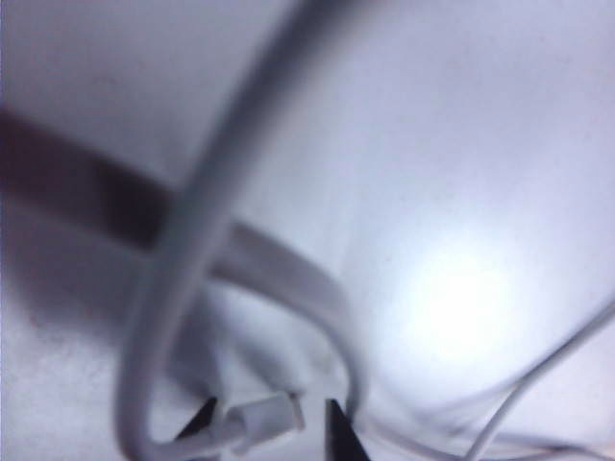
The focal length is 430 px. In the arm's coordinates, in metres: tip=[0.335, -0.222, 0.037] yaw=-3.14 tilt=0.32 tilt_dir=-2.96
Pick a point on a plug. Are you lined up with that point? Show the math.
Plug: at (264, 419)
Going straight down, the gripper lands at: (263, 372)
Gap right in the picture ≈ -0.001 m
Gap up in the picture ≈ -0.010 m
Picture right, in the arm's axes = (cos(yaw), sin(yaw)) = (cos(-3.14), sin(-3.14)) = (-1.000, -0.002)
Picture up, in the arm's axes = (-sin(yaw), cos(yaw)) = (0.002, -1.000)
Move = gap right × picture right + gap up × picture up = -0.001 × (-1.000, -0.002) + (-0.010) × (0.002, -1.000) = (0.001, 0.010) m
Goal = tip + move = (0.335, -0.222) + (0.001, 0.010) = (0.336, -0.212) m
Length of the move = √(0.001² + 0.010²) = 0.010 m
Lined up (within 0.02 m)? 0.010 < 0.02, so yes
